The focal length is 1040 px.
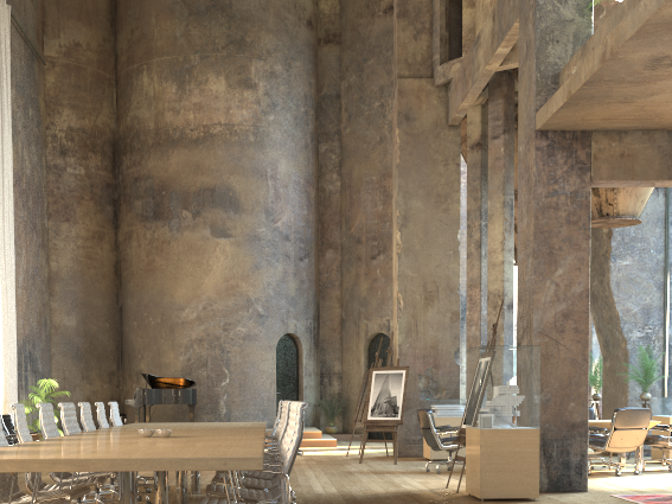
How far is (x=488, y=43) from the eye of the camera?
51.0ft

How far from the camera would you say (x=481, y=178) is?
1969cm

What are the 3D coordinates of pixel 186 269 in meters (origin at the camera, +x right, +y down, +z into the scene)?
(-3.50, 0.41, 24.72)

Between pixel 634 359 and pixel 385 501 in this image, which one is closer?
pixel 385 501

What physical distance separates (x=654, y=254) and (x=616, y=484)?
6.90 m

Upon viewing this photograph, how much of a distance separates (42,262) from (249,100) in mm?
6119

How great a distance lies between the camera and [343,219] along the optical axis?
1058 inches

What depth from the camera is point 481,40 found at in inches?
633

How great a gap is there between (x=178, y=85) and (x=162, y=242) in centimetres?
359

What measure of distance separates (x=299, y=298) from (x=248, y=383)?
2544 millimetres

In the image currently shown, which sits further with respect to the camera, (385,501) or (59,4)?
(59,4)

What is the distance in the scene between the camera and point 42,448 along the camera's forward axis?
5.86 m

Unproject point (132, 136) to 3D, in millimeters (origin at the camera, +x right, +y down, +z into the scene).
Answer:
(-4911, -2704, 25917)

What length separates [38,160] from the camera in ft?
79.2

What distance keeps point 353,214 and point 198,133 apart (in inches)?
167

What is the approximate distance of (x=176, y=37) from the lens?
25.5 meters

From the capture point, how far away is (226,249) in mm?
24775

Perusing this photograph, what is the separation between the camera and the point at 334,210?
1065 inches

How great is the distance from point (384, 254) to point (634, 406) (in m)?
9.00

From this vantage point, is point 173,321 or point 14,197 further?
point 173,321

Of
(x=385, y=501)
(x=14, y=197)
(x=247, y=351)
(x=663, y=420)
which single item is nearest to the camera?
(x=385, y=501)

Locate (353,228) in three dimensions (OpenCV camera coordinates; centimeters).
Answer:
(43, -54, 2635)

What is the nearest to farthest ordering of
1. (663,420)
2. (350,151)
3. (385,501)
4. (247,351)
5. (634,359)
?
(385,501)
(663,420)
(634,359)
(247,351)
(350,151)
